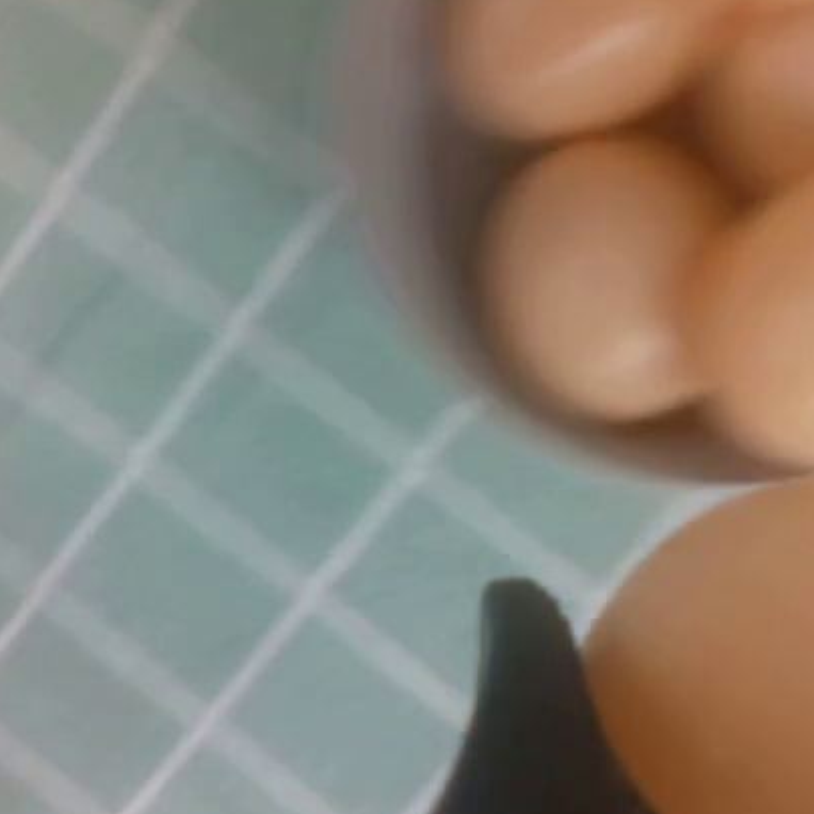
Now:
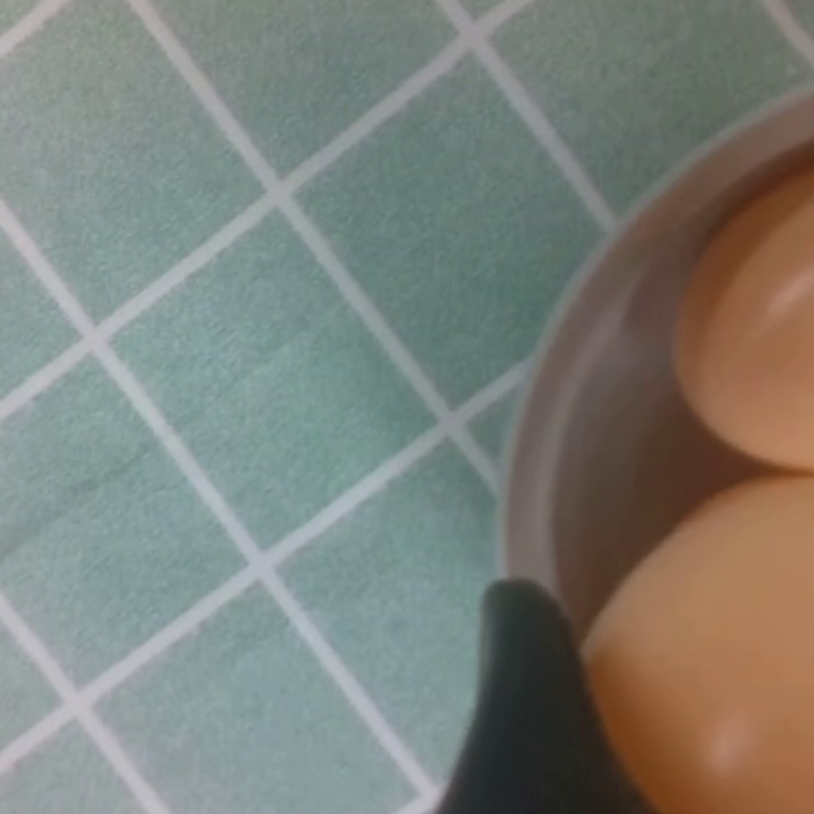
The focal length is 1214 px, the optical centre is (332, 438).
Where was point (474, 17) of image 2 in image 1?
out of view
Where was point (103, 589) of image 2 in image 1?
[126, 379]
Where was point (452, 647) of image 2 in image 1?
[394, 355]
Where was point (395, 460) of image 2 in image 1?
[316, 222]
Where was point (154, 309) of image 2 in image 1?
[106, 155]
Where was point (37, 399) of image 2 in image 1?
[40, 248]
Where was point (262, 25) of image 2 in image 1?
out of view
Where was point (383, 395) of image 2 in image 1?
[294, 175]
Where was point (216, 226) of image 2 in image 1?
[135, 77]
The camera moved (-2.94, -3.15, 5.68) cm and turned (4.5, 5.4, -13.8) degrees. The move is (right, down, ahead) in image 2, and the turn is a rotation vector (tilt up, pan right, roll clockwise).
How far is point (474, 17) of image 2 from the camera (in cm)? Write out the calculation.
Same point in image 1: out of view, so can't triangulate
Estimated depth ≈ 19.7 cm
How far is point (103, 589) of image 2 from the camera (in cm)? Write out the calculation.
Same point in image 1: (126, 379)
Lens distortion: small
Corrected for the turn = (126, 379) rotated by (-4.5, -5.4, 13.8) degrees = (17, 411)
Disparity in y = 411 - 589 = -178 px
Pixels from centre = 411 - 438 = -27 px
Depth = (focal length · move down - pixels from centre · move ahead) / disparity = (1214 · (-3.15) - (-27) · 5.68) / (-178) = (-3824.1 - (-153.36)) / (-178) = -3670.74 / (-178) = 20.6 cm
